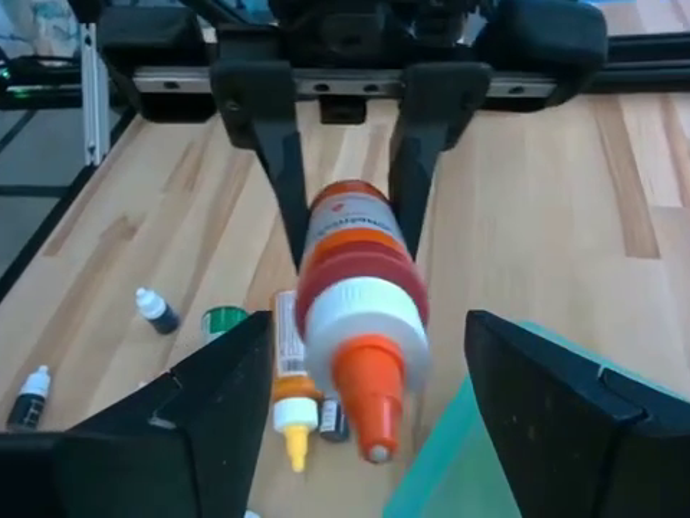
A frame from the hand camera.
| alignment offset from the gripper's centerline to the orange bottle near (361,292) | Left: 0.005 m, then up: 0.010 m. |
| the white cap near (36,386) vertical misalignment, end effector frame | Down: 0.154 m. |
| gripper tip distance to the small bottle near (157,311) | 0.287 m. |
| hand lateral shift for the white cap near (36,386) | Left: 0.235 m. |
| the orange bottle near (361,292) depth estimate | 0.109 m. |
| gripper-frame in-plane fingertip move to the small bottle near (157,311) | Left: 0.147 m, then down: 0.106 m. |
